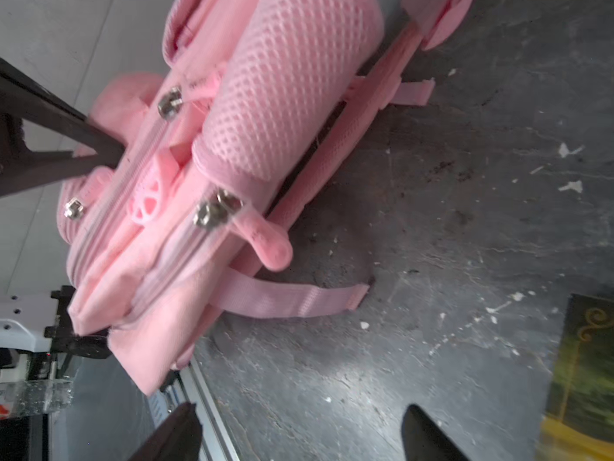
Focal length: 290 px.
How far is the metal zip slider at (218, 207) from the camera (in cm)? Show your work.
True size ≈ 2.1 cm
Opposite edges: (198, 226), (233, 195)
Apparent size = √((233 − 198)² + (226 − 195)²) = 47 px
Depth = focal length × true size ÷ apparent size = 290 × 2.1 ÷ 47 = 13.0 cm
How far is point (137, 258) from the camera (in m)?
0.162
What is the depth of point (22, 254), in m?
0.620
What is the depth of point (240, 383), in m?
0.344
